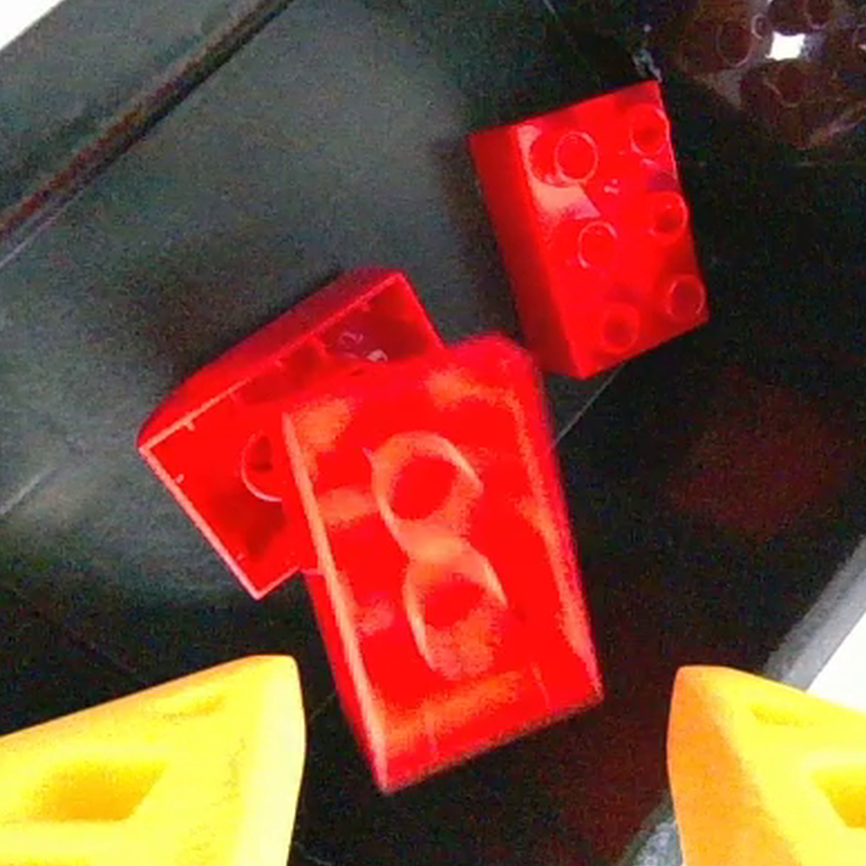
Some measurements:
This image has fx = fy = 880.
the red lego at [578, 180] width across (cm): 3.5
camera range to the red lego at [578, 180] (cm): 15.7
